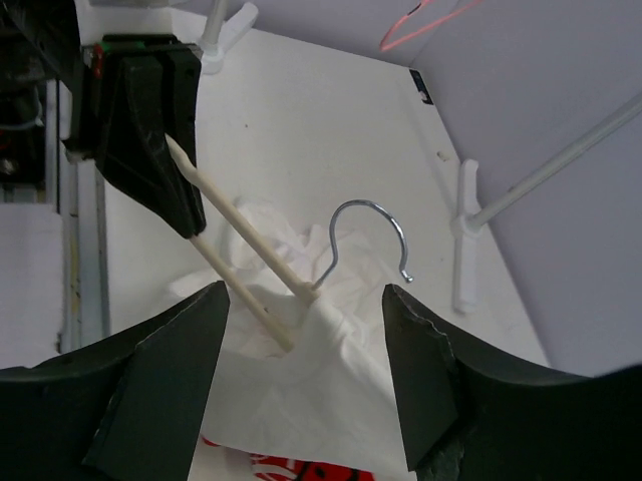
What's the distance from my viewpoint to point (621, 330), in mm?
About 615 mm

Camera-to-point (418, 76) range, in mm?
About 938 mm

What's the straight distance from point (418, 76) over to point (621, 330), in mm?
About 675 mm

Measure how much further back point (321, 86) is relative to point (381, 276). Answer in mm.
About 144 mm

